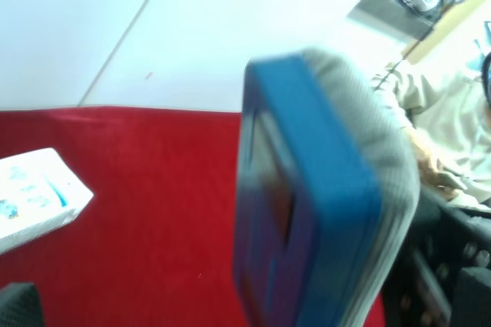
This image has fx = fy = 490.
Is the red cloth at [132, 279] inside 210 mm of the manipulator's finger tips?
No
